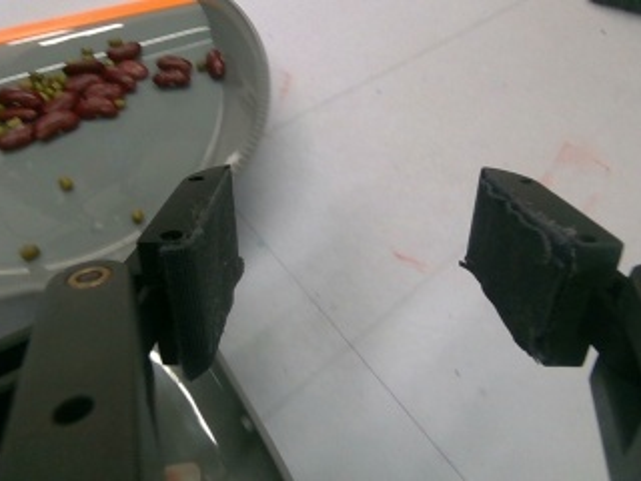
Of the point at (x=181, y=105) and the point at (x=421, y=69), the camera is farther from the point at (x=421, y=69).
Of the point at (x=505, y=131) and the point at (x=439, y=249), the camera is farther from the point at (x=505, y=131).
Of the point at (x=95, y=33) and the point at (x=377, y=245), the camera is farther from the point at (x=95, y=33).
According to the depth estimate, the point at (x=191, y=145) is 18.3 cm from the camera.
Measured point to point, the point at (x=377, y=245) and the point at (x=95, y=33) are 16.7 cm apart.
